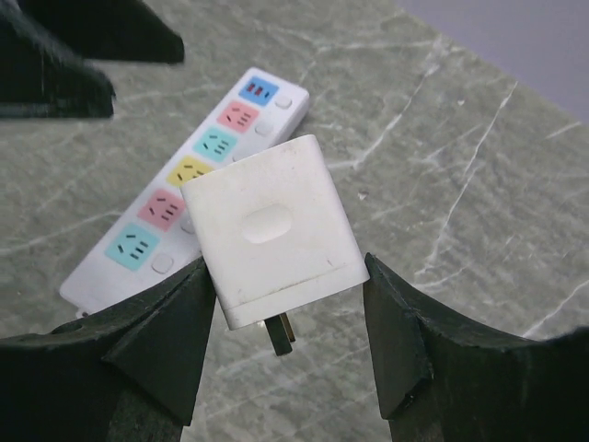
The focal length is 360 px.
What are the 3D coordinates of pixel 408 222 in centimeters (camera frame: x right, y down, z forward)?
(11.0, 0.3, 37.3)

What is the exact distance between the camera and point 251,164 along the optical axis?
128mm

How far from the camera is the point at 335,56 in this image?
47.4cm

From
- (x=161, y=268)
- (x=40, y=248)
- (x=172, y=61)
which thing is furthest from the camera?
(x=40, y=248)

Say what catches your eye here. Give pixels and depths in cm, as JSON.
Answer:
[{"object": "white plastic power strip", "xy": [145, 227], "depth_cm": 31.6}, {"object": "white square plug adapter", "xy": [271, 230], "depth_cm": 12.5}]

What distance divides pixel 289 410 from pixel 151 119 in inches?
13.07

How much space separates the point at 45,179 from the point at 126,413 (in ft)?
1.228

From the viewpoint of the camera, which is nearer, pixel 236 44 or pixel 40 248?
pixel 40 248

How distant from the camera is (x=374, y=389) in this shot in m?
0.301

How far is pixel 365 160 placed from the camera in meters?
0.404

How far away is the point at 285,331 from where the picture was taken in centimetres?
13.2

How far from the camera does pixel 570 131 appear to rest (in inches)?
17.59

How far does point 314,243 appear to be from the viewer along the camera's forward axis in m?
0.124

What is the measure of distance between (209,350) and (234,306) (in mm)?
205

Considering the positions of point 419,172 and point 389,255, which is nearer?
point 389,255

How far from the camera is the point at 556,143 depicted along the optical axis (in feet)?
1.432

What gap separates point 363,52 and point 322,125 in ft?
0.468

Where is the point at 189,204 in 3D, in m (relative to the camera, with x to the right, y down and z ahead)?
(-0.040, -0.005, 0.129)
